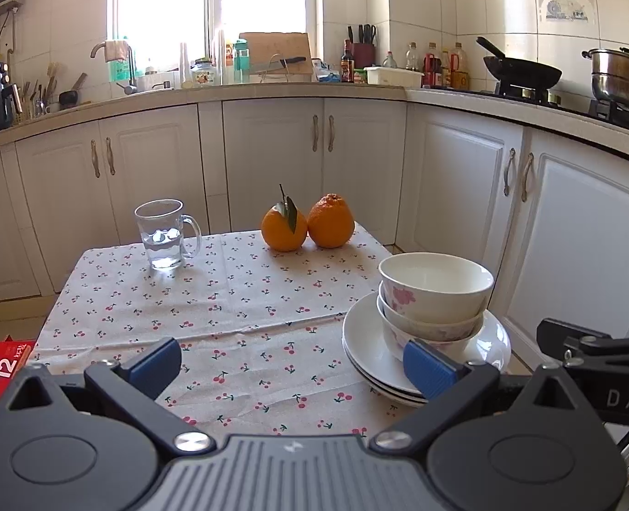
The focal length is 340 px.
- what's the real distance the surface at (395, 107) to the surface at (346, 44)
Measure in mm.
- about 529 mm
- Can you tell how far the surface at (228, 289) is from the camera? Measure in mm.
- about 472 mm
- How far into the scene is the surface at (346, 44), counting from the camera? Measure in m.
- about 1.499 m
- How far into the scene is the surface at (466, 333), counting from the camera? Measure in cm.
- about 27.5 cm
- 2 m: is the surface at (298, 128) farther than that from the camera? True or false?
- false
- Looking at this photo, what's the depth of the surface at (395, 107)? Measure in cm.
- about 129.1 cm
